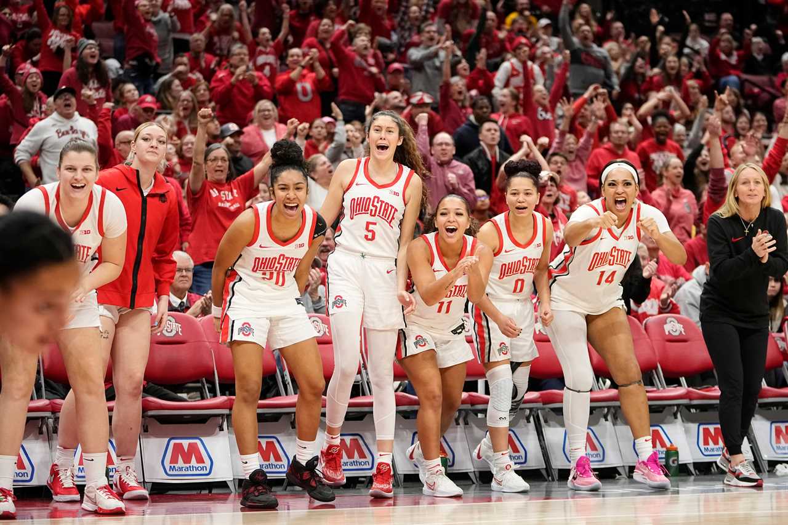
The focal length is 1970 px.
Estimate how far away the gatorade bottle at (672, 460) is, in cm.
1539.8
